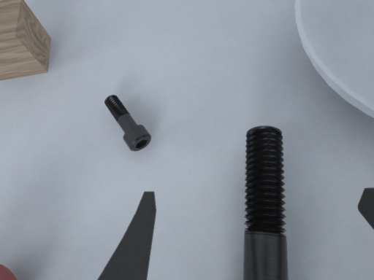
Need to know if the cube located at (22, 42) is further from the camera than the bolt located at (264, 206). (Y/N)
Y
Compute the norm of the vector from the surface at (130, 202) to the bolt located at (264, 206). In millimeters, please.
about 77 millimeters
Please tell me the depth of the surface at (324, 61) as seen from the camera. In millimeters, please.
about 167 millimeters
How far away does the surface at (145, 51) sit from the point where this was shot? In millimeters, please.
about 195 millimeters
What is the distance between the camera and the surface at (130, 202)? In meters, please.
about 0.148 meters
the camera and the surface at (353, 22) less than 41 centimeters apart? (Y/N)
Y
